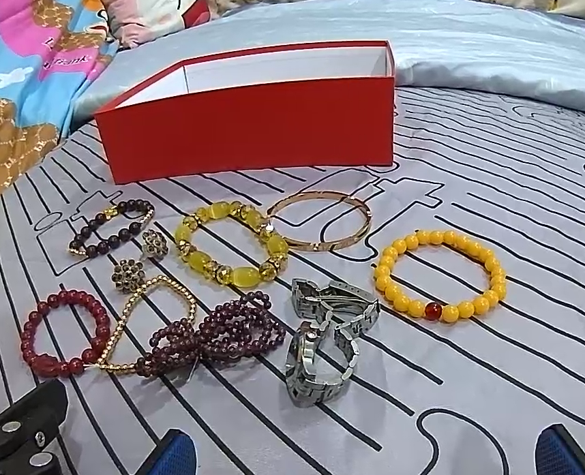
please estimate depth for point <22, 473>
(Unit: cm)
About 8.1 centimeters.

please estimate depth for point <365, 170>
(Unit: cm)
About 29.4 centimeters.

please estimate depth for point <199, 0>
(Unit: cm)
About 108.1 centimeters.

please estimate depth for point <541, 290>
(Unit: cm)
About 17.7 centimeters.

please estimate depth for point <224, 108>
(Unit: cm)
About 28.8 centimeters.

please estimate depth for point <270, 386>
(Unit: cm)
About 15.8 centimeters.

